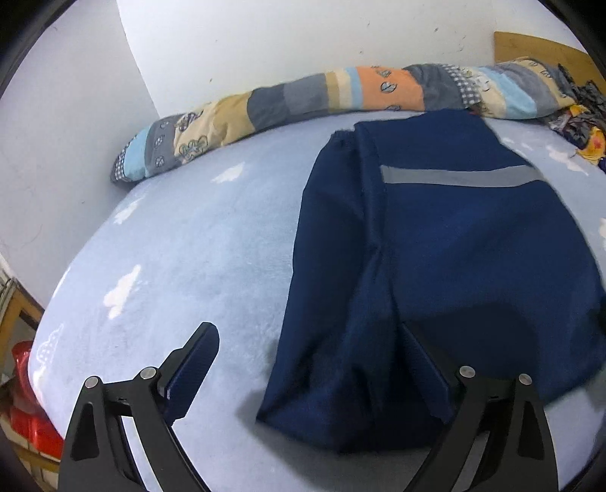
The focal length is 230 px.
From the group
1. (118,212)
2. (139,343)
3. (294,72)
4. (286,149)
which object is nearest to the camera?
(139,343)

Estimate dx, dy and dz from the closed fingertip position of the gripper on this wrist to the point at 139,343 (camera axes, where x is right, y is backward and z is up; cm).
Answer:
(-17.0, -5.8, -5.5)

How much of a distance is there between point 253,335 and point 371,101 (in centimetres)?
61.6

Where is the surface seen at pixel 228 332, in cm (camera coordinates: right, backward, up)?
(-6.0, -17.6, -6.1)

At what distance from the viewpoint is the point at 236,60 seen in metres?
0.786

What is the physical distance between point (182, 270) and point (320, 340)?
0.204 m

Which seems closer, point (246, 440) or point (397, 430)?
point (397, 430)

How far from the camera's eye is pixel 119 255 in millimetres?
348

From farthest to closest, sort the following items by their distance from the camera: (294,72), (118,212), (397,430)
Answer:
(294,72) → (118,212) → (397,430)

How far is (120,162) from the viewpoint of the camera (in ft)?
2.145

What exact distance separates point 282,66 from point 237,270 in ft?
3.526

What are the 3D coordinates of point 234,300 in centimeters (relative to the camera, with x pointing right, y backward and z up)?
(-6.1, -19.8, -3.8)

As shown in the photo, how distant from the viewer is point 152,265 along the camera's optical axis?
0.279 meters

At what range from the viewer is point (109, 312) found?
0.238m

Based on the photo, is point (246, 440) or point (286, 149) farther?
point (286, 149)

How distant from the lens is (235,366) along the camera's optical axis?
0.155 meters

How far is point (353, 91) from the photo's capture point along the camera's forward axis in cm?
49.8

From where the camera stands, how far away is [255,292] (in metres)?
0.198

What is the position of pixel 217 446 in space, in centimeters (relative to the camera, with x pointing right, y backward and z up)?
(-5.8, -11.1, -12.7)

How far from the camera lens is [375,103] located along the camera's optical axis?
50.6 centimetres

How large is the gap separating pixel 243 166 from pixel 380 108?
401 mm

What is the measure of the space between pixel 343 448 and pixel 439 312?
8.7cm

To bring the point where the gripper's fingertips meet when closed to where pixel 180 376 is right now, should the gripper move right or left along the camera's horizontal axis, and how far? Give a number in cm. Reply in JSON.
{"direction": "left", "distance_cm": 4.6}

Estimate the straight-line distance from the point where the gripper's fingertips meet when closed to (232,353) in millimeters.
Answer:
74

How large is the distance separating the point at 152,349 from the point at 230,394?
10.3cm

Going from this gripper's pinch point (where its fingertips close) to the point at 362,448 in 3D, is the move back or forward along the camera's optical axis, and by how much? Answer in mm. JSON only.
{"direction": "back", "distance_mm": 43}
